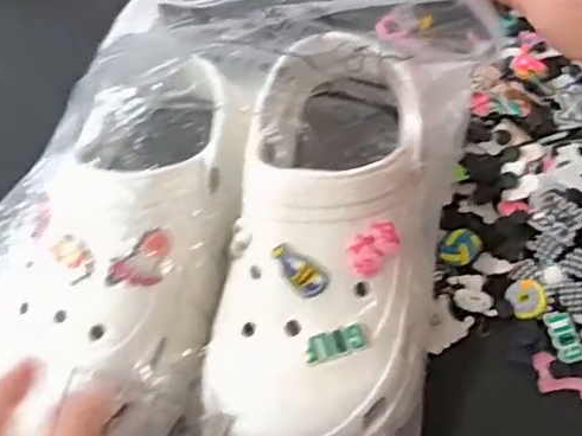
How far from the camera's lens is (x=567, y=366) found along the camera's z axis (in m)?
0.376

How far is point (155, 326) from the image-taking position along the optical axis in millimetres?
338

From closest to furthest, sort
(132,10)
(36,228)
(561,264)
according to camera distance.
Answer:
(36,228)
(561,264)
(132,10)

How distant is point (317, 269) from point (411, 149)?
8.4 cm

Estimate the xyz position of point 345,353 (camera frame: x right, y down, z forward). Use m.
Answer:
(0.025, 0.063, 0.311)

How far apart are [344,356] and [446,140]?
0.171m

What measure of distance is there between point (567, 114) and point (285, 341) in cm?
26.4

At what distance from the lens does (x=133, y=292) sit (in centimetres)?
33.2

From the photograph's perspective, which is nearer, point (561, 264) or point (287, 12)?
point (287, 12)

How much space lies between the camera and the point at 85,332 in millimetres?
328

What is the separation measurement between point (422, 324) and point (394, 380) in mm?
40

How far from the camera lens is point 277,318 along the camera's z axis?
1.039 ft

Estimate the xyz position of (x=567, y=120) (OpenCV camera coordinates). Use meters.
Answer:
(0.186, -0.066, 0.444)

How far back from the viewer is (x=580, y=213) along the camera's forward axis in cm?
40.6

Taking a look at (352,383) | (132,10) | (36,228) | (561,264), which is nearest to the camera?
(352,383)

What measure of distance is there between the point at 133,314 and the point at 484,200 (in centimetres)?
23.9

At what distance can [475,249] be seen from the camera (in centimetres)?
41.5

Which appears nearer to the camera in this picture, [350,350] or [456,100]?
[350,350]

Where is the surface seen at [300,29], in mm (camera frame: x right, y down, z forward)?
(5, -100, 358)

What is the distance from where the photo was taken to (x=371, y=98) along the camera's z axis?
0.341 metres

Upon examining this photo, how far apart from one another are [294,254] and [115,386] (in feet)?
0.338

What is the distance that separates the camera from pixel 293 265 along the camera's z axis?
313 millimetres
